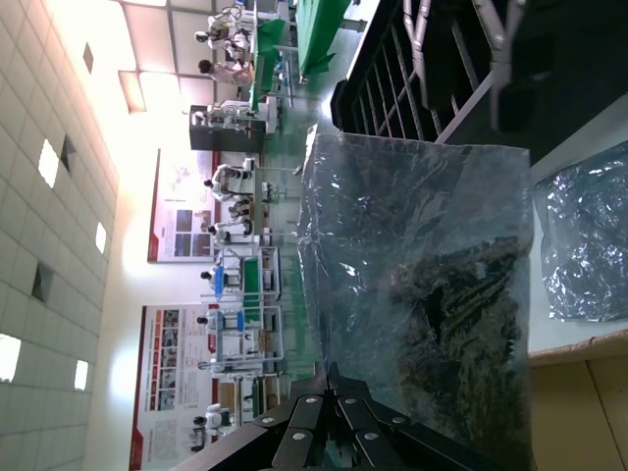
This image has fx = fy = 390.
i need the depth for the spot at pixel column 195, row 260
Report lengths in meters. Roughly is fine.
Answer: 7.6 m
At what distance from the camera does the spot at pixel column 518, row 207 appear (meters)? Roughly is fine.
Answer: 0.2 m
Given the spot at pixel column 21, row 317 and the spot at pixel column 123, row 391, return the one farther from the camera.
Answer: The spot at pixel column 123, row 391
